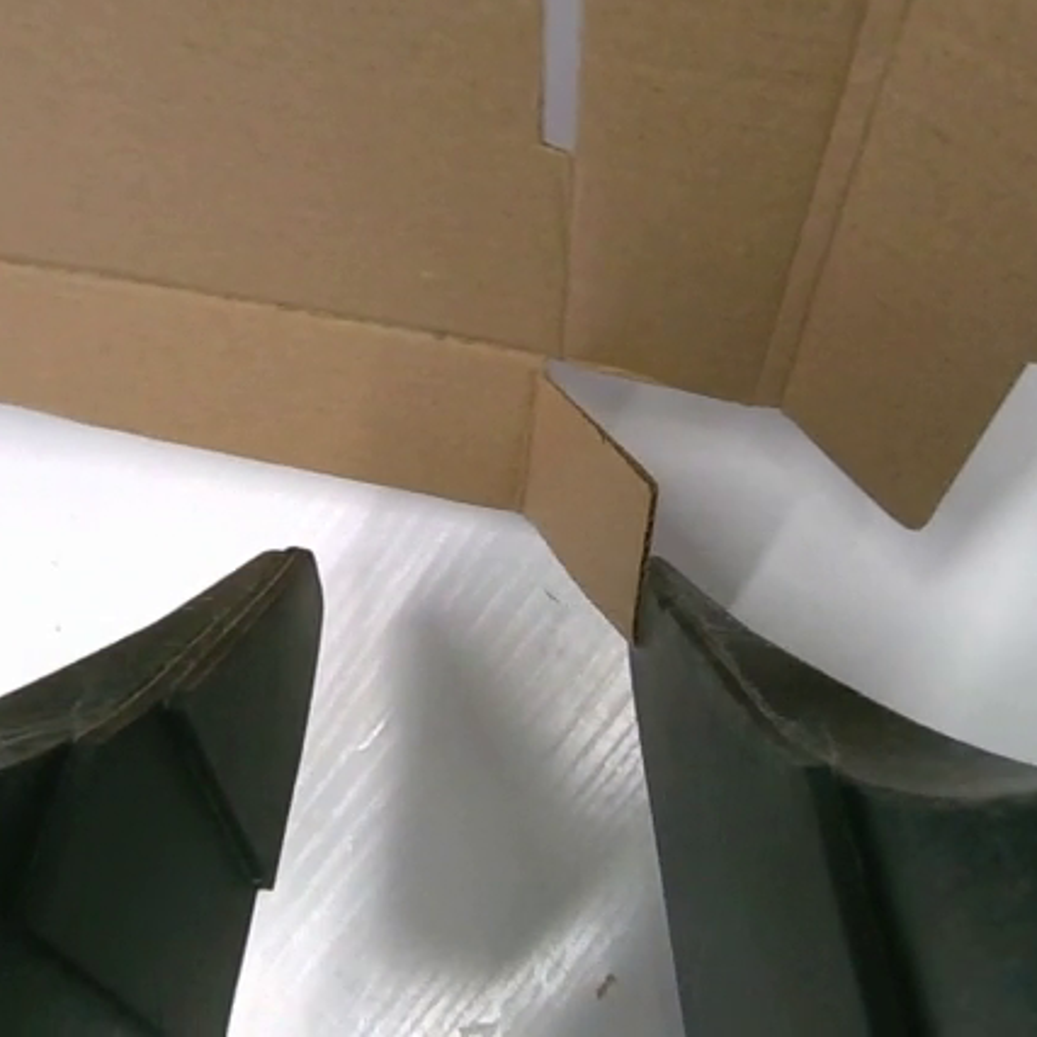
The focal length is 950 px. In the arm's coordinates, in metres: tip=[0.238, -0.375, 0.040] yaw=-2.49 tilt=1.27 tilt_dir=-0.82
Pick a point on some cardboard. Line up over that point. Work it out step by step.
Cardboard: pixel (161, 151)
Going straight down, the gripper lands at: (517, 602)
Gap right in the image ≈ -0.035 m
Gap up in the image ≈ 0.054 m
Image right, in the arm's axes = (cos(yaw), sin(yaw)) = (cos(-2.49), sin(-2.49)) = (-0.795, -0.606)
Image up, in the arm's axes = (-sin(yaw), cos(yaw)) = (0.606, -0.795)
Move = gap right × image right + gap up × image up = -0.035 × (-0.795, -0.606) + 0.054 × (0.606, -0.795) = (0.061, -0.022) m
New position = tip + move = (0.238, -0.375) + (0.061, -0.022) = (0.299, -0.397) m
Distance to move = √(0.061² + (-0.022)²) = 0.065 m
Lined up already (within 0.02 m)? 0.065 ≥ 0.02, so no
